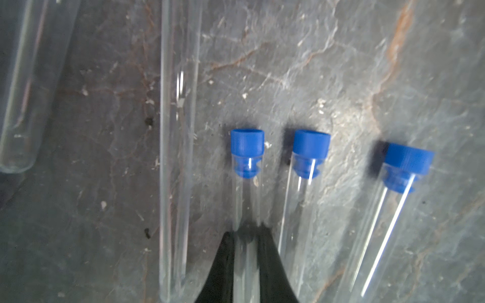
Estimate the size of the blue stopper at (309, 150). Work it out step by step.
True size: about 2.2 cm
Edges: (305, 178), (313, 131)
Size in the image = sqrt((313 - 305)^2 + (178 - 131)^2) = 48 px
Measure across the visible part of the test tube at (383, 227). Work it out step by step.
True size: about 2.1 cm
Edges: (363, 220), (398, 232)
Size in the image = sqrt((398 - 363)^2 + (232 - 220)^2) = 37 px
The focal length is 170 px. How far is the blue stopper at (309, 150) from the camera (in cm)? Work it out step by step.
Depth = focal length * true size / size in the image = 170 * 2.2 / 48 = 7.8 cm
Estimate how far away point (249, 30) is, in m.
0.076
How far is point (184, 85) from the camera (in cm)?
8.1
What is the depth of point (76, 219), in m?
0.096
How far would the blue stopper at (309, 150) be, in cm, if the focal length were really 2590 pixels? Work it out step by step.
Depth = focal length * true size / size in the image = 2590 * 2.2 / 48 = 118.7 cm
